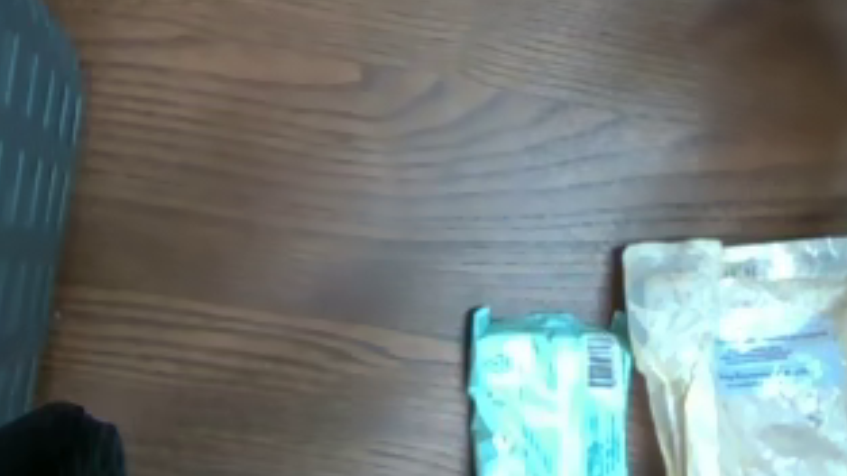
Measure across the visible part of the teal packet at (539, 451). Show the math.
True span ~ 6.7 cm
Edges: (474, 451), (623, 451)
Span in the image = 623 - 474 = 149 px
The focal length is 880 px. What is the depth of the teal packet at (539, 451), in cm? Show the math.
Distance = focal length * true span / span in the image = 880 * 6.7 / 149 = 39.6 cm
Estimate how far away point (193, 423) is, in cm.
39.4
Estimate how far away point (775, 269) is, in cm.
43.1
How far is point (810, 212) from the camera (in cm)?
45.9
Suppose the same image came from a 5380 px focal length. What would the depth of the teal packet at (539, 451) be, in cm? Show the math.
Distance = focal length * true span / span in the image = 5380 * 6.7 / 149 = 241.9 cm
